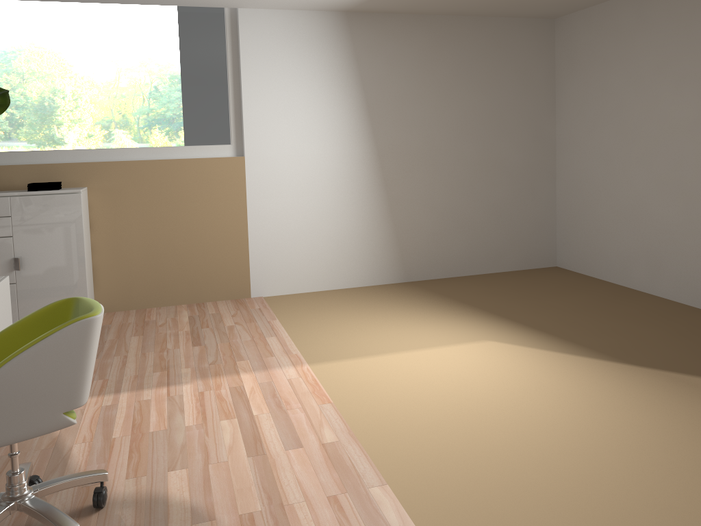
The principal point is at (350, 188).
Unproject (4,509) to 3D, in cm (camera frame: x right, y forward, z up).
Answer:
(-120, 209, -111)

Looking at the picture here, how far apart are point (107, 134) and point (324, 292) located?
94.7 inches

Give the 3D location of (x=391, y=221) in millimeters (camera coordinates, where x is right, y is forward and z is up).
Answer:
(401, 5927, -326)

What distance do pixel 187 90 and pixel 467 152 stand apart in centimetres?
278

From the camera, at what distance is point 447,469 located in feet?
8.34

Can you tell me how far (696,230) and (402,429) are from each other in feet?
10.5

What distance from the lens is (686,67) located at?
4.78 meters

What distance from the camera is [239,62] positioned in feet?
17.9

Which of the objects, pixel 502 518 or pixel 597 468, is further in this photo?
pixel 597 468

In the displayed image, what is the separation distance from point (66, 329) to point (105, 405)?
144 cm

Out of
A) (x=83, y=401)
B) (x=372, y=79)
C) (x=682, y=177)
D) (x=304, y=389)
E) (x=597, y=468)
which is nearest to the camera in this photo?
(x=83, y=401)

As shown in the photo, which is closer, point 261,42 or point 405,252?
point 261,42

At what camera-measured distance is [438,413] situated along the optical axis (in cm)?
307

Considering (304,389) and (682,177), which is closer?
(304,389)

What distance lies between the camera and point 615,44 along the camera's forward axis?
217 inches

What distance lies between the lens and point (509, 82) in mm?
6218

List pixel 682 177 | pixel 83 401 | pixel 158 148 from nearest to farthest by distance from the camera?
pixel 83 401
pixel 682 177
pixel 158 148

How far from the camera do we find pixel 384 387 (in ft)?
11.2

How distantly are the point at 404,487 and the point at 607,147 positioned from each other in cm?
424

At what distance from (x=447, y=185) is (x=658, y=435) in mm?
3530

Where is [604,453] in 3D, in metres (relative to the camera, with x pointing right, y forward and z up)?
(1.11, 2.64, -1.16)

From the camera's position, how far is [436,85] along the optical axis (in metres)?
5.98

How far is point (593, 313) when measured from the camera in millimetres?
4743
